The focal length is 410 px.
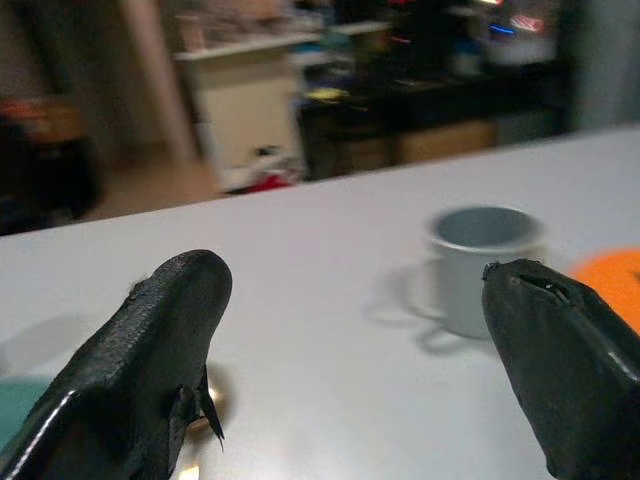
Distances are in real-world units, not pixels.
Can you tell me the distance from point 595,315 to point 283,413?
0.274 meters

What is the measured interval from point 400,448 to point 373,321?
12.5 cm

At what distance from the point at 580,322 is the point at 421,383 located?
258 millimetres

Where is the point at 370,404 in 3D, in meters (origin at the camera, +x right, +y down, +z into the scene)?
(0.034, 0.120, 0.296)

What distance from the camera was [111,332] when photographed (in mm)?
63

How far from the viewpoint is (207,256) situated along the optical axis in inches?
3.51

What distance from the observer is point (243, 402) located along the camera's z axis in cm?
31.5

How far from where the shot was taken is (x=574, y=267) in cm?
40.5

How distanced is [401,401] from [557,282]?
24.6cm

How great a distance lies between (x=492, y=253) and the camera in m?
0.286

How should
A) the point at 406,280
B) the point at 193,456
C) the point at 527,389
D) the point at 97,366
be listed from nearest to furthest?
the point at 97,366 → the point at 527,389 → the point at 193,456 → the point at 406,280

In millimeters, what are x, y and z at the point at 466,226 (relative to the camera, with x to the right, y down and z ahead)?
(122, -11, 347)

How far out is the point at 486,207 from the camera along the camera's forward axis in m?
0.340

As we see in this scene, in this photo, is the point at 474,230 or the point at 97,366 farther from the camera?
the point at 474,230

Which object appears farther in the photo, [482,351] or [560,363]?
[482,351]

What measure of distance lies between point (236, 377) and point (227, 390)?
1.3 cm

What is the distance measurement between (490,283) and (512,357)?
0.017 metres

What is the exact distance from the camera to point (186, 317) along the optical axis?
74 millimetres

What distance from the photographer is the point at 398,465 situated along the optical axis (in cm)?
25.3

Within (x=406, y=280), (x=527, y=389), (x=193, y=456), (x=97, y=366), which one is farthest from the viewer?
(x=406, y=280)

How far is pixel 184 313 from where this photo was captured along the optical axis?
74mm

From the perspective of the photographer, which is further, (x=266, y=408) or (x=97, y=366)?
(x=266, y=408)

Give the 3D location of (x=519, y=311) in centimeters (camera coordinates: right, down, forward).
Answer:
(4.0, 1.5, 8.3)
